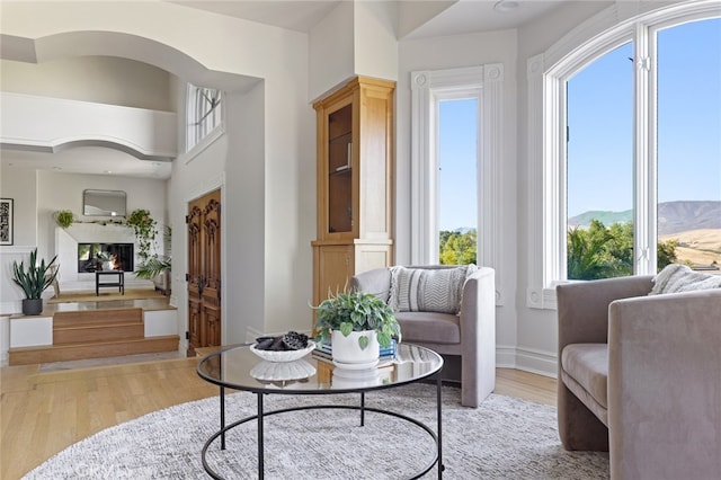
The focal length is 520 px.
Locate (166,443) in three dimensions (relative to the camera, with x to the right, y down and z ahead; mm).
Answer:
(-861, 901, 2322)

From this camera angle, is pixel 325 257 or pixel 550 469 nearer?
pixel 550 469

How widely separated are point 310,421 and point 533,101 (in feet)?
8.84

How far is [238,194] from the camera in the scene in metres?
5.18

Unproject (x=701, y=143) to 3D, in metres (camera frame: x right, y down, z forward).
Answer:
(1.90, -0.54, 2.93)

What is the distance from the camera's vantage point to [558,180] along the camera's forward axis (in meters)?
3.74

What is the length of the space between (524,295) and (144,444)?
2.70m

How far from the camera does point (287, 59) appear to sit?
468 cm

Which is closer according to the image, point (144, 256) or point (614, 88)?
point (614, 88)

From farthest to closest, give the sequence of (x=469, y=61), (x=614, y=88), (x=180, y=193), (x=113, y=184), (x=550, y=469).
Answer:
(x=113, y=184), (x=180, y=193), (x=469, y=61), (x=614, y=88), (x=550, y=469)

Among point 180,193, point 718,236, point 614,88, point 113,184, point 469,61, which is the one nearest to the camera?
point 718,236

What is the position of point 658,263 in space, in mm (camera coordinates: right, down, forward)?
(1756, 136, 3090)

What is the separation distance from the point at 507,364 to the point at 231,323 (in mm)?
2858

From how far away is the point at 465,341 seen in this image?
2855 mm

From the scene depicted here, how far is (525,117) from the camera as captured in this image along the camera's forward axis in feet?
12.6

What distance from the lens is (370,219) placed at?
4148 millimetres

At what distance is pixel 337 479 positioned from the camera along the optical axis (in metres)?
1.96

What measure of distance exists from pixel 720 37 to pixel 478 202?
179cm

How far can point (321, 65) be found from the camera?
451 cm

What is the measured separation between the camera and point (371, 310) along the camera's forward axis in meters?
1.94

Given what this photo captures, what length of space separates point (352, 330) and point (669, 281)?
4.41 ft

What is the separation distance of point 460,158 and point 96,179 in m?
10.3

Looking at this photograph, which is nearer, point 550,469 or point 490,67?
point 550,469
